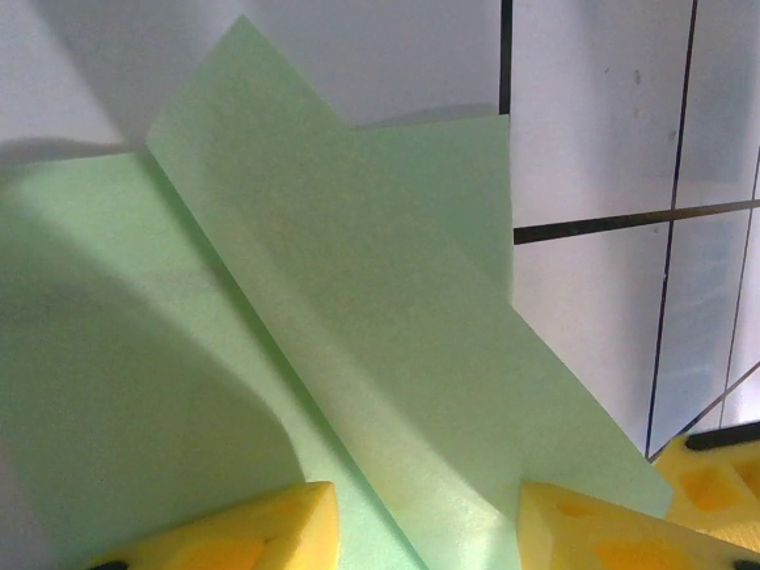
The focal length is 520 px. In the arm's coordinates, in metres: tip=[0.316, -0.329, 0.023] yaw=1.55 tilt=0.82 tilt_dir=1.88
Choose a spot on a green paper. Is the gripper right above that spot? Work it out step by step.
Green paper: pixel (452, 406)
Going straight down, the gripper lands at: (407, 496)
Error right in the image ≈ 0.005 m
Error up in the image ≈ 0.019 m
Image right, in the arm's axes = (cos(yaw), sin(yaw)) = (cos(1.55), sin(1.55)) = (0.021, 1.000)
Image up, in the arm's axes = (-sin(yaw), cos(yaw)) = (-1.000, 0.021)
Move = error right · image right + error up · image up = 0.005 · (0.021, 1.000) + 0.019 · (-1.000, 0.021) = (-0.019, 0.005) m
Target = tip + move = (0.316, -0.329) + (-0.019, 0.005) = (0.297, -0.324) m
Length of the move = √((-0.019)² + 0.005²) = 0.01965 m
Lined up (within 0.02 m)? 0.01965 < 0.02, so yes
